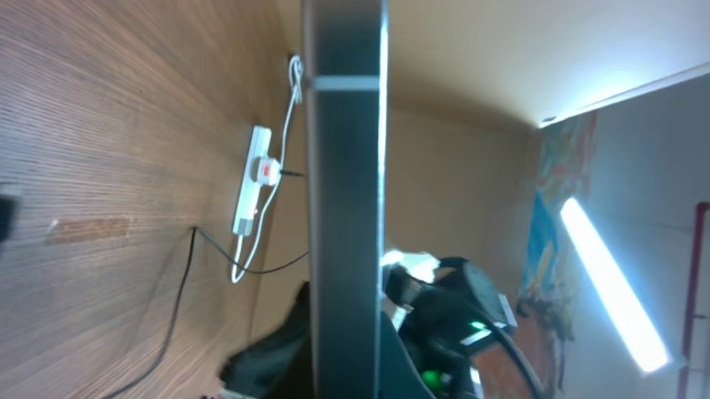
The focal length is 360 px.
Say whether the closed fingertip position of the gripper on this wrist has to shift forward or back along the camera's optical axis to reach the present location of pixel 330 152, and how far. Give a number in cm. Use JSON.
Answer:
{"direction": "back", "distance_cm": 4.3}

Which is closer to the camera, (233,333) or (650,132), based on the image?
(233,333)

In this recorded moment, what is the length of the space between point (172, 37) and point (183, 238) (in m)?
0.230

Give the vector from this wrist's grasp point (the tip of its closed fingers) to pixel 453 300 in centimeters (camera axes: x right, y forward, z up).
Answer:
(7.6, 18.1, -4.3)

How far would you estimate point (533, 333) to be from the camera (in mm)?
2729

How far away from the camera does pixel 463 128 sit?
1.092 metres

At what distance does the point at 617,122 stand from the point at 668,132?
37.8cm

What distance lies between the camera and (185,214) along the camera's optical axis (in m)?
0.426

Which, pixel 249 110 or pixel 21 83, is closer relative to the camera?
pixel 21 83

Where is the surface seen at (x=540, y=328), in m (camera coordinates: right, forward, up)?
(1.413, 2.731, -0.980)

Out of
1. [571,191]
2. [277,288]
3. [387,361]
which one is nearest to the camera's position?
[387,361]

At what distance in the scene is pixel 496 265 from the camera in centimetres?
111.2

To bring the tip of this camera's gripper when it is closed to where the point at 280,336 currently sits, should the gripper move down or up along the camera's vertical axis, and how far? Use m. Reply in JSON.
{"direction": "down", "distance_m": 0.049}

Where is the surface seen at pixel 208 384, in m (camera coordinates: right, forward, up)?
(-0.280, 0.675, -0.347)

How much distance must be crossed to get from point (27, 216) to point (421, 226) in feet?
3.163

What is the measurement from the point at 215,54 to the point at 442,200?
2.657ft

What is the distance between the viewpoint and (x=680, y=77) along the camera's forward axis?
2.112 feet

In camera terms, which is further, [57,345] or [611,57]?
[611,57]

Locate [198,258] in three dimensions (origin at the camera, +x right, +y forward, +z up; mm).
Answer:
(-219, 498, -81)

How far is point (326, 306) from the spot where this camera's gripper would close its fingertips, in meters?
0.041

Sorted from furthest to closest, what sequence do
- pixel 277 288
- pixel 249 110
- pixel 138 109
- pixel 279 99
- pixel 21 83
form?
pixel 277 288 → pixel 279 99 → pixel 249 110 → pixel 138 109 → pixel 21 83

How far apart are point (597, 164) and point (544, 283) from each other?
96.2cm

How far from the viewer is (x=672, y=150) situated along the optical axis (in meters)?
2.136

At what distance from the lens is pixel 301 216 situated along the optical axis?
106.8 centimetres

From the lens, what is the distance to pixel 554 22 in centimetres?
54.2

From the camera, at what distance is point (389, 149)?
42.18 inches

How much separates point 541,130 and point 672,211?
1589 mm
